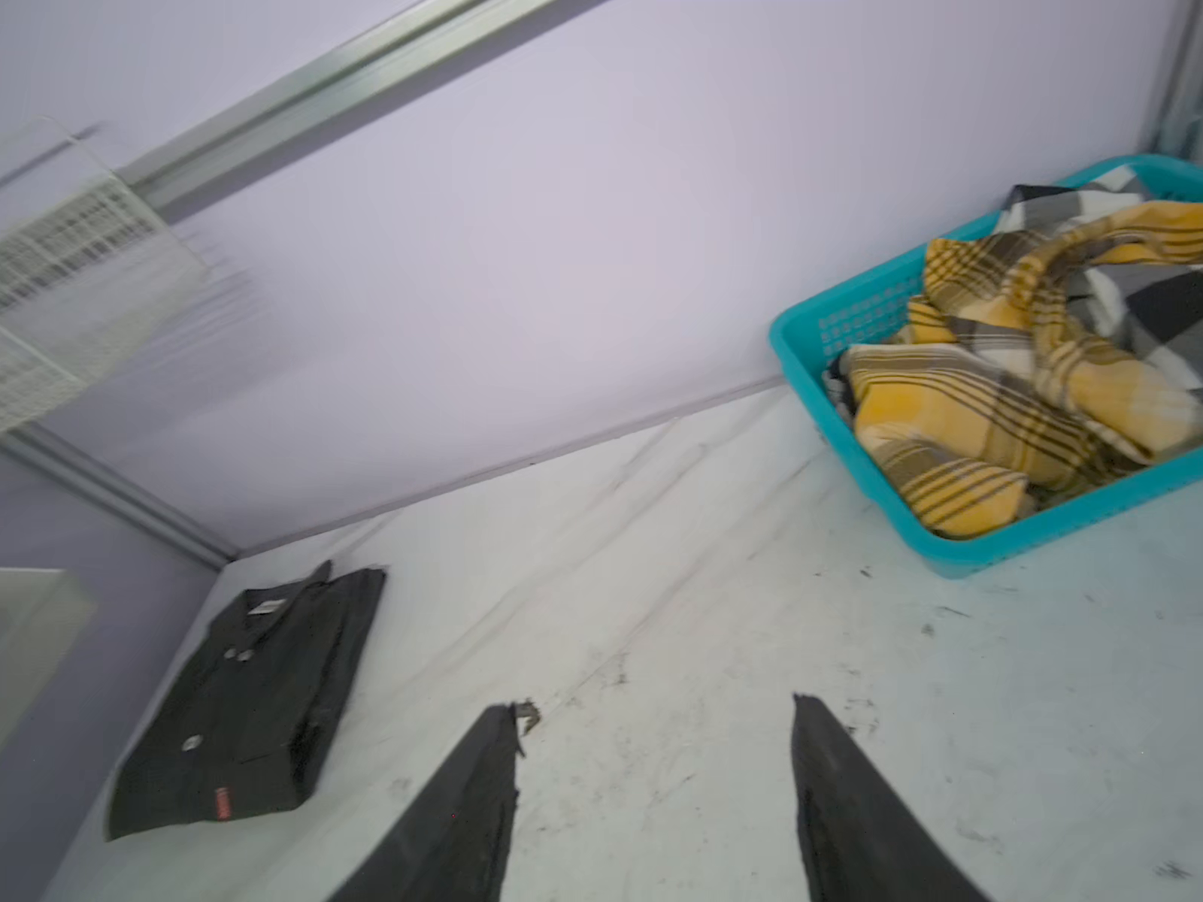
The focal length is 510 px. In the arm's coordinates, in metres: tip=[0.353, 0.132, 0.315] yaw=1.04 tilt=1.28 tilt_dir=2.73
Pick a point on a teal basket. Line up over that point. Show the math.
Teal basket: pixel (859, 311)
Going straight down, the gripper lands at: (844, 894)
Offset right in the image ≈ 0.128 m
Offset up in the image ≈ 0.369 m
Image right, in the arm's axes = (cos(yaw), sin(yaw)) = (cos(1.04), sin(1.04)) = (0.506, 0.862)
Image up, in the arm's axes = (-sin(yaw), cos(yaw)) = (-0.862, 0.506)
Move = offset right × image right + offset up × image up = 0.128 × (0.506, 0.862) + 0.369 × (-0.862, 0.506) = (-0.253, 0.297) m
Target = tip + move = (0.353, 0.132) + (-0.253, 0.297) = (0.100, 0.429) m
Length of the move = √((-0.253)² + 0.297²) = 0.390 m
Already lined up (within 0.02 m)? 0.390 ≥ 0.02, so no
